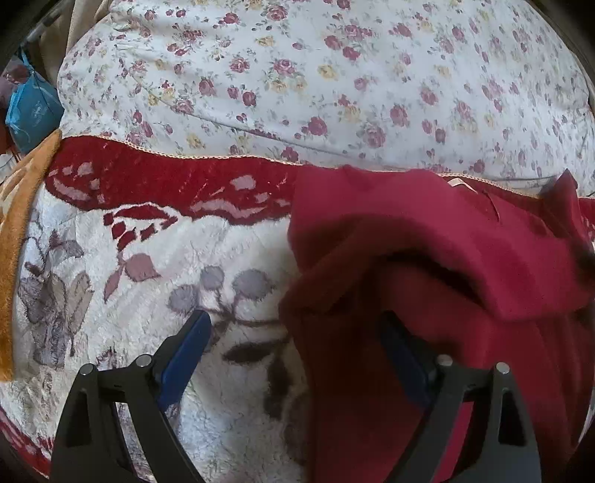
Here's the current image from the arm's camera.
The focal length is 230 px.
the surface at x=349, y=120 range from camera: 25.0 cm
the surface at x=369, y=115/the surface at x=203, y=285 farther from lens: the surface at x=369, y=115
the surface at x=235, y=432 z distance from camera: 9.3 cm
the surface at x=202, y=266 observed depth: 16.1 cm
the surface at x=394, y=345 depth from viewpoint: 8.6 cm
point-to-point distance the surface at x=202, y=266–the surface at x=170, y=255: 4.4 cm
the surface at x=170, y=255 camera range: 18.0 cm
